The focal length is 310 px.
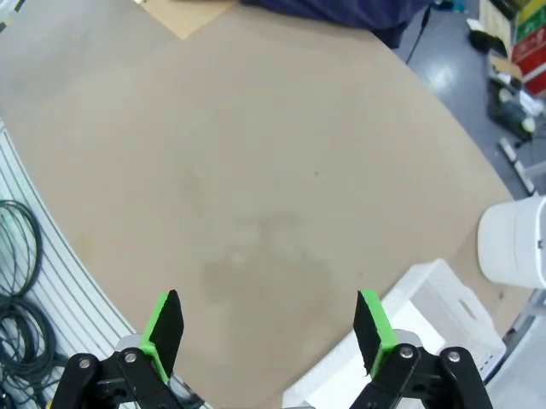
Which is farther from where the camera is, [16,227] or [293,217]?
[16,227]

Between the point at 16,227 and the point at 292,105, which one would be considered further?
the point at 16,227

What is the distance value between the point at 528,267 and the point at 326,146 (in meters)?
0.34

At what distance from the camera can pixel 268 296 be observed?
1.332 feet

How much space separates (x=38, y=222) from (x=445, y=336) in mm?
804

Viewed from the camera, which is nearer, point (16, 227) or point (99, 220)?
point (99, 220)

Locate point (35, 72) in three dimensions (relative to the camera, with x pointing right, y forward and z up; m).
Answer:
(-0.453, 0.418, 0.263)

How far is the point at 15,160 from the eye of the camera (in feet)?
1.76

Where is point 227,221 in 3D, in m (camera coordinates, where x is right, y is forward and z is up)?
(-0.063, 0.412, -0.014)

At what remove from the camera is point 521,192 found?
53.40 inches

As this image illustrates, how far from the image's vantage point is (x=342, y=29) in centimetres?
45.0

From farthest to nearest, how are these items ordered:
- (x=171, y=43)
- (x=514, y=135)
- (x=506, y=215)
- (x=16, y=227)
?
1. (x=514, y=135)
2. (x=16, y=227)
3. (x=171, y=43)
4. (x=506, y=215)

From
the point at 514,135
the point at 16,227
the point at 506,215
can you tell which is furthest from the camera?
the point at 514,135

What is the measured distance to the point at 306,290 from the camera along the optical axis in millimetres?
410

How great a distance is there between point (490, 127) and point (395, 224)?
1.48 m

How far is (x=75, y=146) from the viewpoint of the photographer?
0.41 metres

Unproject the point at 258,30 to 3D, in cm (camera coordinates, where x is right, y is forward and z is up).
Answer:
(-2.6, 44.2, 29.1)

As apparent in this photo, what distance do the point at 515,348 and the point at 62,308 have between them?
199.0 cm

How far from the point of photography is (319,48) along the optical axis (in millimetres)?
445

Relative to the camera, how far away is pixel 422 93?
448 mm

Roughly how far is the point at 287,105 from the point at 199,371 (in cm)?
40.2

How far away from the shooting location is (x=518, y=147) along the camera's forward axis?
137.8 cm

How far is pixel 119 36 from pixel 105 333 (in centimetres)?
55.5
